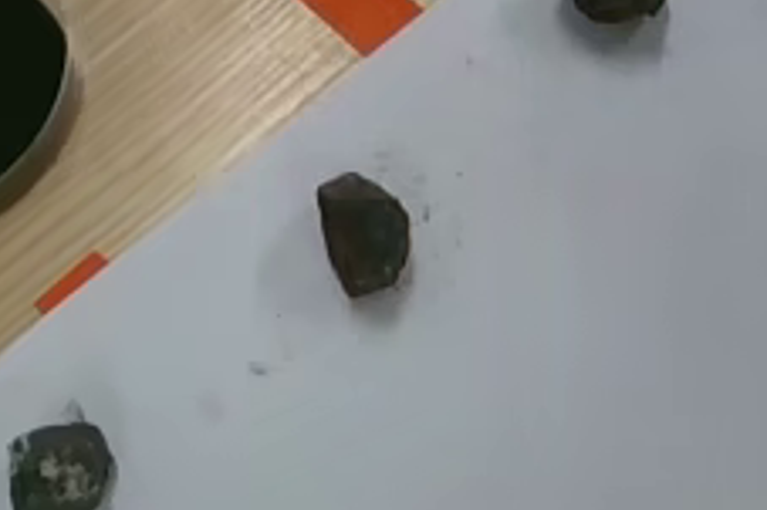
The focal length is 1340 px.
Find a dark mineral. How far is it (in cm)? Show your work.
Location: (366, 224)
Edges: (355, 174), (377, 287)
Size in the image = √((377 − 355)² + (287 − 174)²) = 115 px
Real size ≈ 2.6 cm
Depth = focal length × real size ÷ size in the image = 1340 × 2.6 ÷ 115 = 30.3 cm
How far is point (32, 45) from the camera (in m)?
0.339
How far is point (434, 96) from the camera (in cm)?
32.4
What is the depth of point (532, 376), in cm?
29.6
